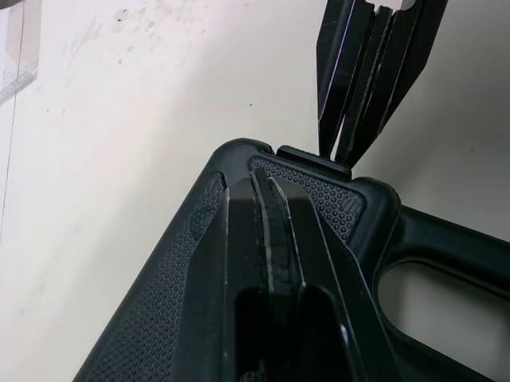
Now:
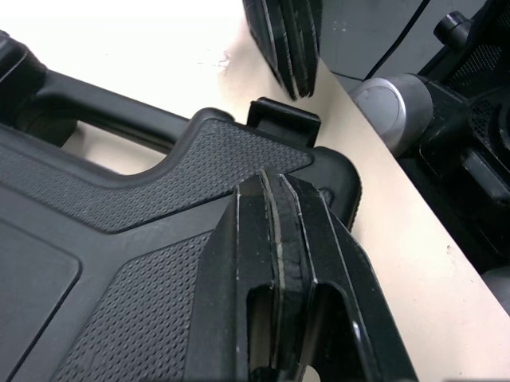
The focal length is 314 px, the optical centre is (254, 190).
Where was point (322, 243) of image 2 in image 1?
on the gripper
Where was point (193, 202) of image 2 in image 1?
moved
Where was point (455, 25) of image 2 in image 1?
out of view
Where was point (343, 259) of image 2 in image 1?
on the gripper
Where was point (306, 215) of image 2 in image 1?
on the gripper
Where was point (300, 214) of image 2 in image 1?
on the gripper
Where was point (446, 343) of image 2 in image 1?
out of view
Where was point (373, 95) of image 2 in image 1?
out of view
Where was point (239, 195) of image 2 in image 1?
on the gripper
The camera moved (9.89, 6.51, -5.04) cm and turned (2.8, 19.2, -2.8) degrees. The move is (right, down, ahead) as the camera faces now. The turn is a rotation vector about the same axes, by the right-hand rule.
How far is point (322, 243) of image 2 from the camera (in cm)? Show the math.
Same point in image 1: it moves with the camera, so can't triangulate
Depth ≈ 6.2 cm
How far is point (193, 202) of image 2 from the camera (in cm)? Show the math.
Same point in image 1: it moved, so can't triangulate
Depth ≈ 10.3 cm
